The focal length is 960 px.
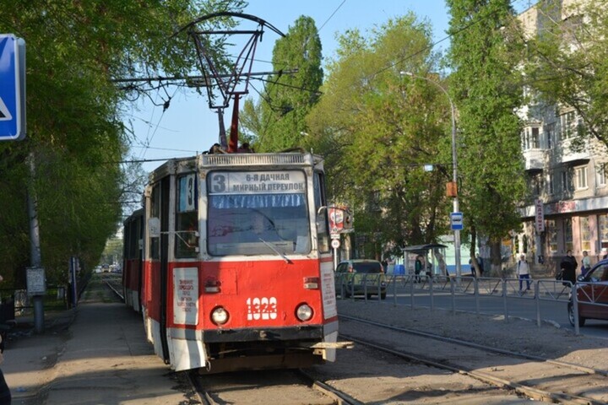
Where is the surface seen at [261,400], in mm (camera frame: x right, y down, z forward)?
(-500, 2322, 11219)

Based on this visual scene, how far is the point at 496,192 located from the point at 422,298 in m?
24.1

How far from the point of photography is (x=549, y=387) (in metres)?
11.3

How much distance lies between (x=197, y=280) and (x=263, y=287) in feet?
2.63

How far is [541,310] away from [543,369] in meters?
9.81

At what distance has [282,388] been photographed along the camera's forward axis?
12117 millimetres

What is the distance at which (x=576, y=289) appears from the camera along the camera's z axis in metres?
19.2

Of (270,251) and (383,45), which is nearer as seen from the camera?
(270,251)

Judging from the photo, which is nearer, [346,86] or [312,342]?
[312,342]

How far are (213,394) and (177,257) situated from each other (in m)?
1.76

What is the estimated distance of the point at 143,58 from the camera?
56.4 ft

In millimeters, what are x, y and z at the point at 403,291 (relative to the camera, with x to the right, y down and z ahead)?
(3130, 2811, 30188)

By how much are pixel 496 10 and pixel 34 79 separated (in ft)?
126

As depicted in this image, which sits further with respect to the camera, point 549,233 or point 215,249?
point 549,233

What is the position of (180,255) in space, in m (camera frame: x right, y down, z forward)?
(-1.55, 0.66, 11.95)

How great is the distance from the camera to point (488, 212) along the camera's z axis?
168ft

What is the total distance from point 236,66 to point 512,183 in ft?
114

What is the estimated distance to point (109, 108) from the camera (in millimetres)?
17562

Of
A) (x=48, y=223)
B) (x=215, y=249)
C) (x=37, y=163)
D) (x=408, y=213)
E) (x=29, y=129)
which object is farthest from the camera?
(x=408, y=213)

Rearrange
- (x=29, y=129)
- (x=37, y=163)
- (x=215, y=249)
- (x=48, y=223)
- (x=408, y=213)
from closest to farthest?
(x=215, y=249) < (x=29, y=129) < (x=37, y=163) < (x=48, y=223) < (x=408, y=213)

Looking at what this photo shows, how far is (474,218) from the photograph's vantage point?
52.3 meters

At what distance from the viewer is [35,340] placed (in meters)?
22.0

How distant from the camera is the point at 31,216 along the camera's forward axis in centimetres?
2352
